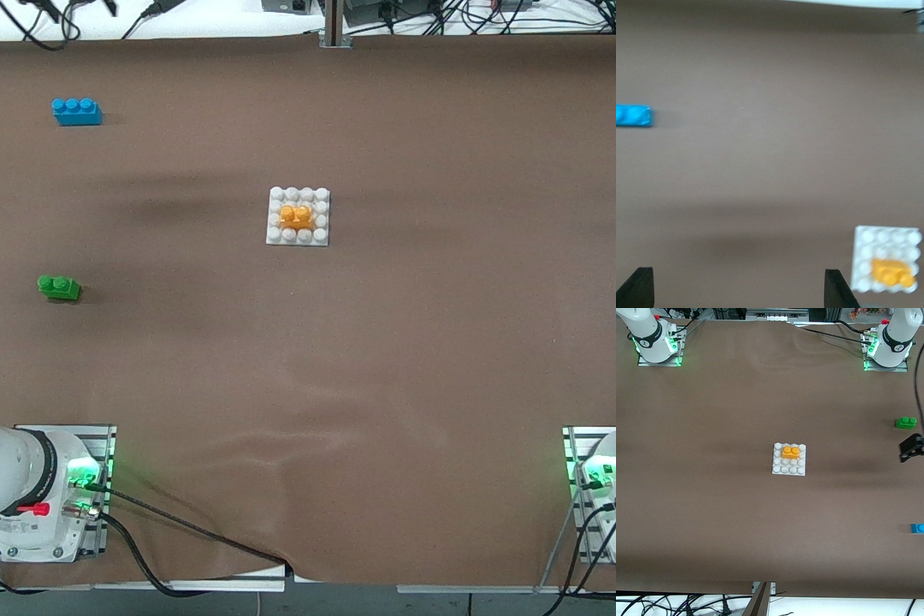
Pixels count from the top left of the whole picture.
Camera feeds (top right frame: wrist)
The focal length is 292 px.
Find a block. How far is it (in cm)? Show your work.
Pixel: (893, 273)
Opposite edges: (871, 273), (911, 273)
Size in the image = 911 - 871 = 40 px
Physical size ≈ 7.2 cm
Distance = focal length · physical size / size in the image = 292 · 7.2 / 40 = 52.6 cm
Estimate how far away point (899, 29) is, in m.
0.56
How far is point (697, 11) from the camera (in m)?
0.52
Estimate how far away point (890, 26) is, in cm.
56.2
